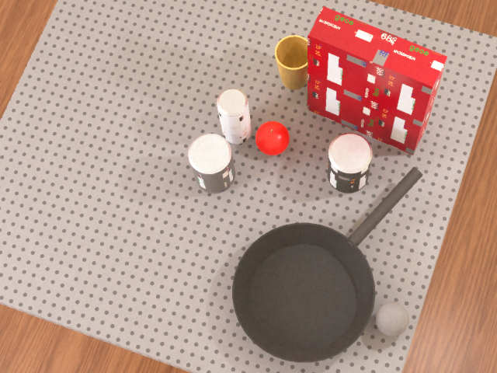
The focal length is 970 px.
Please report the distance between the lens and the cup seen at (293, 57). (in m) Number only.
1.8

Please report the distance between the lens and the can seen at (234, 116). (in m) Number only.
1.6

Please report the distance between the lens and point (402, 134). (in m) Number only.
1.7

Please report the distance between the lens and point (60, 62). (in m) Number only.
1.8

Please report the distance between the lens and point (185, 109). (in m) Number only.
1.8

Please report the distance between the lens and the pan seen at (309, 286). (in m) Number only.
1.7

